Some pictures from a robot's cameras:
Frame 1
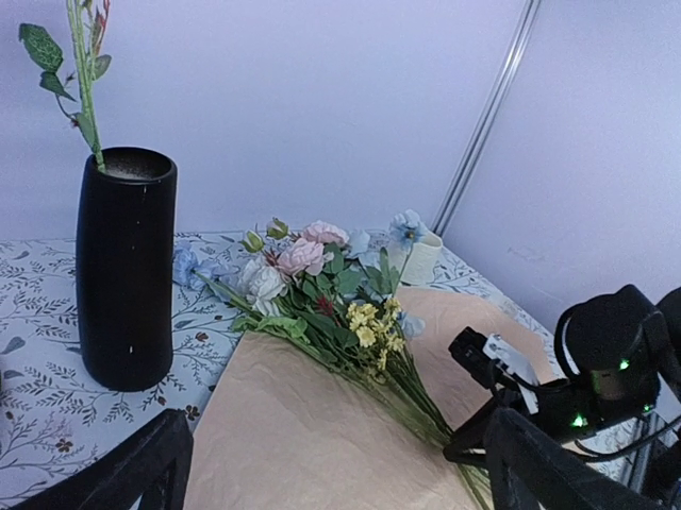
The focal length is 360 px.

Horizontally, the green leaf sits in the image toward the left.
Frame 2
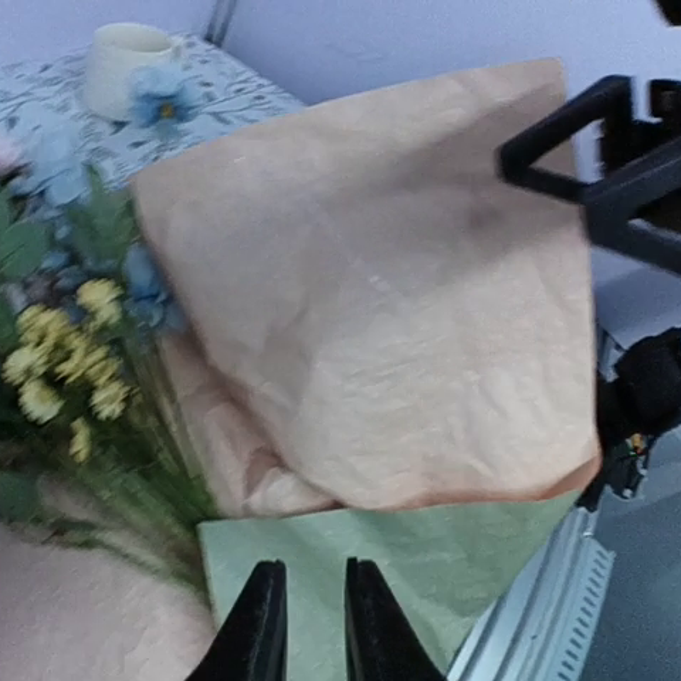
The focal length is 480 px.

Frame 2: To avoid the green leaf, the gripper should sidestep right.
